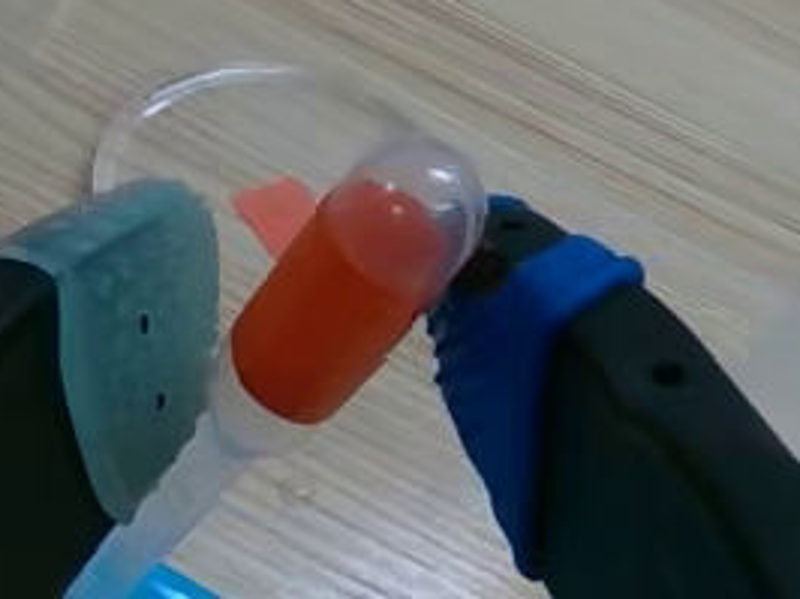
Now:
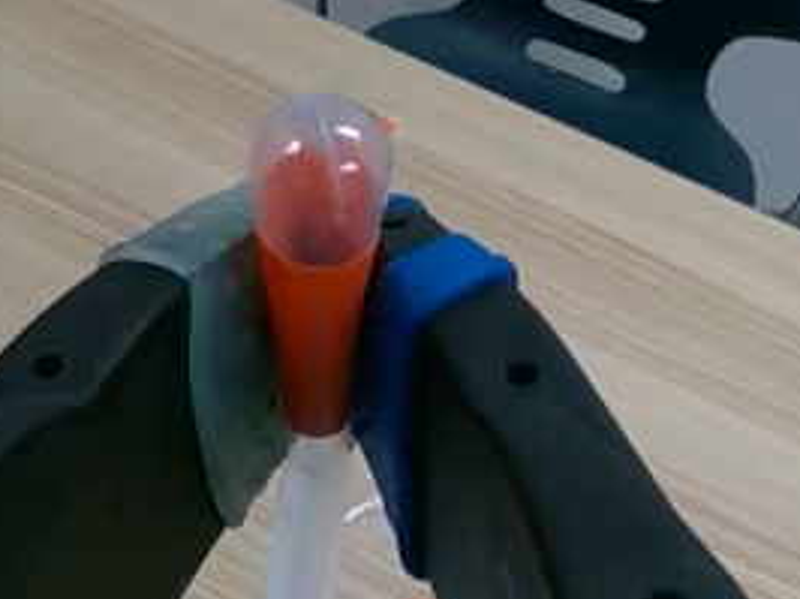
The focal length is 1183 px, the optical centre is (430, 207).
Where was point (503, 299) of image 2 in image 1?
on the gripper
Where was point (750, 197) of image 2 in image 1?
out of view
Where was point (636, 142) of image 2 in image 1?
out of view
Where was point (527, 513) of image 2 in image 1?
on the gripper
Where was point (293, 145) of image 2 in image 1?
moved
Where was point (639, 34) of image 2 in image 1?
out of view
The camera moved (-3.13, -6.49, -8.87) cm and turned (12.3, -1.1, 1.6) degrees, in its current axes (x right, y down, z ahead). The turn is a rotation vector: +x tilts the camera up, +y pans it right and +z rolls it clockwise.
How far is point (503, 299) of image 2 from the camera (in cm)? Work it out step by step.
Match in image 1: it moves with the camera, so can't triangulate
Estimated depth ≈ 9.9 cm
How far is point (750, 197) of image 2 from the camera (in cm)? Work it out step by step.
Match in image 1: out of view, so can't triangulate
Estimated depth ≈ 114.1 cm
